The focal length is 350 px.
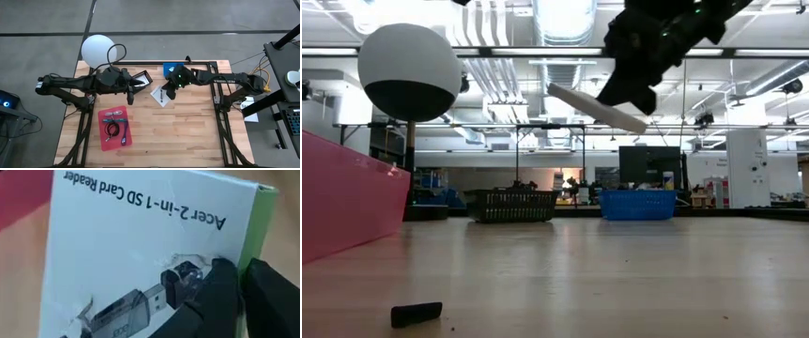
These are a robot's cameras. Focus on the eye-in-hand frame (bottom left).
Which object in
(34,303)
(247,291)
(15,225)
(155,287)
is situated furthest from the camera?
(15,225)

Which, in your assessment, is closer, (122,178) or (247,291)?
(247,291)

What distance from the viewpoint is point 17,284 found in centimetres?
38.1

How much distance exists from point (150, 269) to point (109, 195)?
0.028 meters

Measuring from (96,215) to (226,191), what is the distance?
0.154 ft

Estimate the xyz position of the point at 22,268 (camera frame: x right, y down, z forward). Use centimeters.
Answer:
(-12.5, 1.3, 38.7)

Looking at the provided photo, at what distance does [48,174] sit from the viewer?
0.380 metres

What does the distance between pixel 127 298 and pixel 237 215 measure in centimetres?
4.7

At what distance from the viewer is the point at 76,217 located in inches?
5.12

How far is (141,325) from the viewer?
122mm

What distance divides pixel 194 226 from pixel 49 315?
7.0 centimetres

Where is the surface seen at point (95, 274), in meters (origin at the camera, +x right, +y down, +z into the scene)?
(-0.018, 0.007, 0.130)

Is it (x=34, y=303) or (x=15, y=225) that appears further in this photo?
(x=15, y=225)

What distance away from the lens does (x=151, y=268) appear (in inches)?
4.62

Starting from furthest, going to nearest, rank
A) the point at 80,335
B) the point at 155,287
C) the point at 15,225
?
the point at 15,225 → the point at 80,335 → the point at 155,287

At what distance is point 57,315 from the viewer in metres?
0.143

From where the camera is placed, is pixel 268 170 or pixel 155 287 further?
pixel 268 170

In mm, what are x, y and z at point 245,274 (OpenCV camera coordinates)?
(26, 6, 98)

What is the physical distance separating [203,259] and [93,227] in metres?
0.042

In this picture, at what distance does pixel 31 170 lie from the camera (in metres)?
0.369

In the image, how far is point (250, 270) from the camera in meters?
0.094

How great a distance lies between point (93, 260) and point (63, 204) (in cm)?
2.2

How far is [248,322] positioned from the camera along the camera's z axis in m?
0.097
